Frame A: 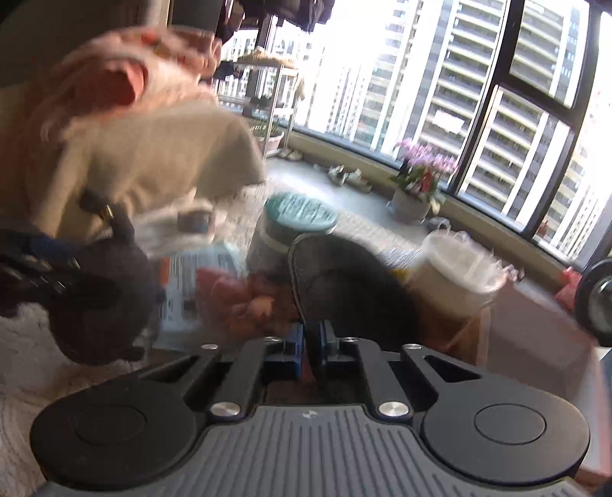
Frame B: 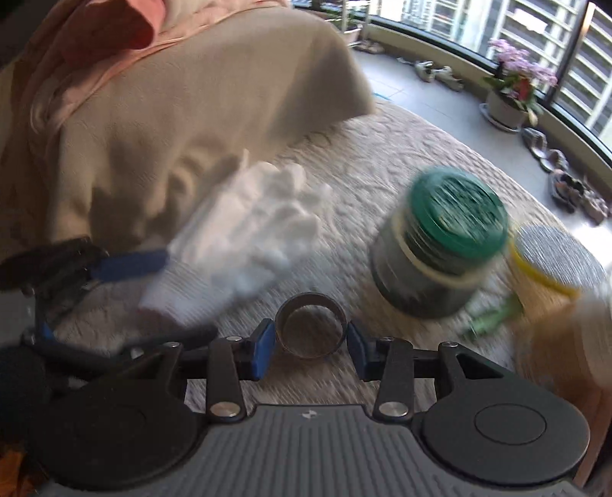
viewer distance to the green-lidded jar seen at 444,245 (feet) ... 0.4
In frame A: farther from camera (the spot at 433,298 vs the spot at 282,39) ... spot at 282,39
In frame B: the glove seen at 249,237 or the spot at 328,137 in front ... glove seen at 249,237
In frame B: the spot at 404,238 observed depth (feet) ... 0.5
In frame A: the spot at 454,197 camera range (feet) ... 6.2
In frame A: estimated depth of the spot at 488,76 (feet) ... 4.6
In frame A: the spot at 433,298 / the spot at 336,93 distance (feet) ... 8.0
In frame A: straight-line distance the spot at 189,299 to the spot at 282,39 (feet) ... 9.2
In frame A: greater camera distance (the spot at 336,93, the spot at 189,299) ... spot at 336,93
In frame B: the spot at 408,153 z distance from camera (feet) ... 0.9
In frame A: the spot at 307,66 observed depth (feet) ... 6.9
